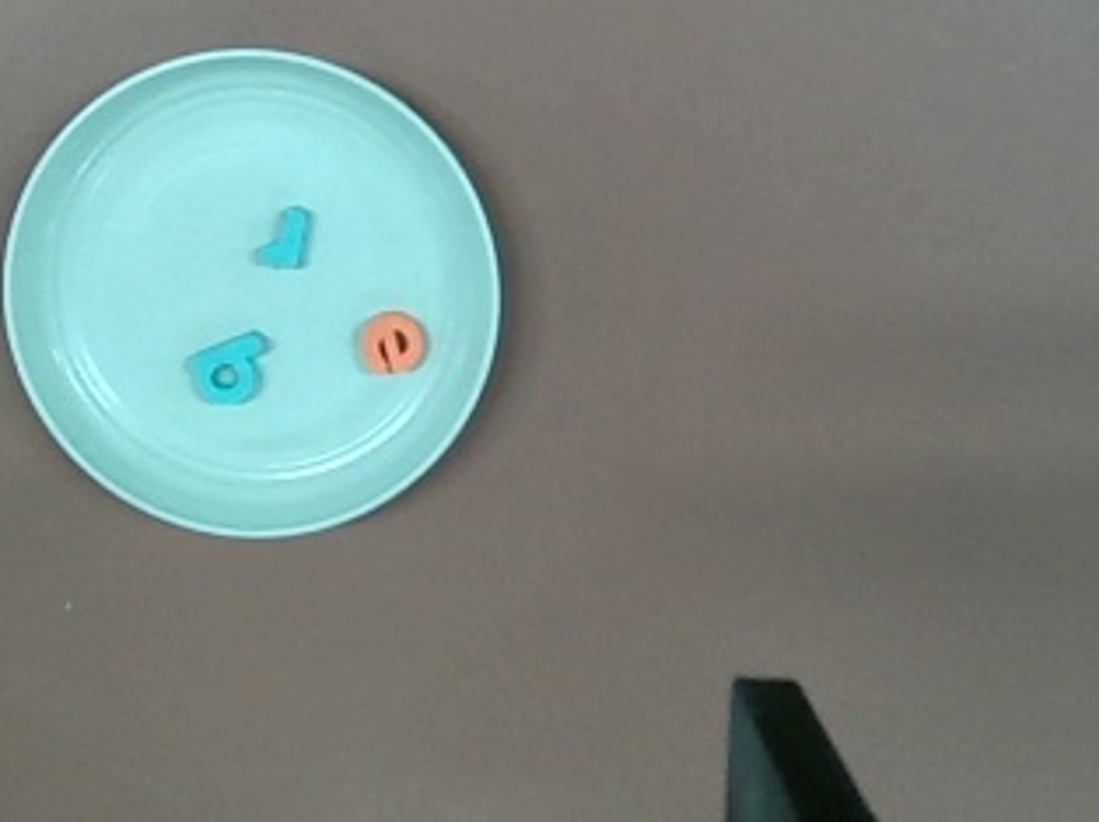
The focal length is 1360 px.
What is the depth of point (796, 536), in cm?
57.0
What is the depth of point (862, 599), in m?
0.57
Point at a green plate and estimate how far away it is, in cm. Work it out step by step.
Location: (96, 299)
Endpoints: (5, 293), (502, 293)
Size in pixels = 502 - 5 = 497 px
Physical size ≈ 20.0 cm
Depth = focal length · physical size / size in pixels = 1360 · 20.0 / 497 = 54.7 cm
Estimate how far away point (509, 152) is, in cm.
55.2
